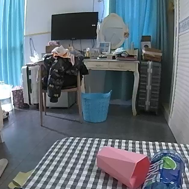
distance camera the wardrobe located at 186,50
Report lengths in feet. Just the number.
5.0
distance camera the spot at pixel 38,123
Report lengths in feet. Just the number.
6.9
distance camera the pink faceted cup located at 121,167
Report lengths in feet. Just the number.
1.0
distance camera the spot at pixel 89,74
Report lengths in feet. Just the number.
9.1
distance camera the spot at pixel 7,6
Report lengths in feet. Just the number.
10.0
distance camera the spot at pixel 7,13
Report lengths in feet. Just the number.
10.0
